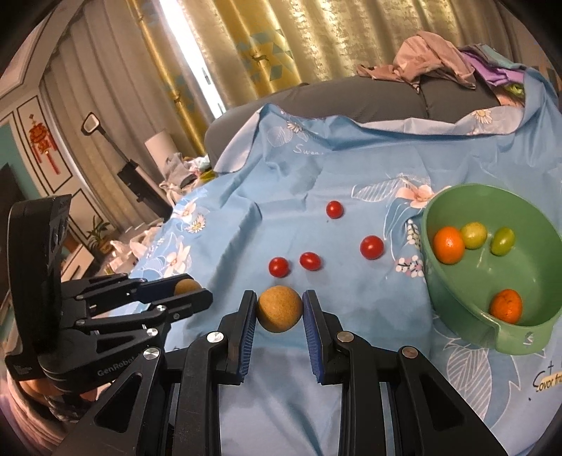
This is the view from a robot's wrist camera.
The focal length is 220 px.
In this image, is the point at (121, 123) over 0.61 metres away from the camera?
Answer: Yep.
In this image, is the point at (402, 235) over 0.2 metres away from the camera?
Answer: Yep.
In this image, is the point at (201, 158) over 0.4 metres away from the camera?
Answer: Yep.
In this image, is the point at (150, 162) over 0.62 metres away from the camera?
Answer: Yep.
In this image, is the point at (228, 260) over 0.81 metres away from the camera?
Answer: Nope.
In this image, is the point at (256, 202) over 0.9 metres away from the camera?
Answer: Nope.
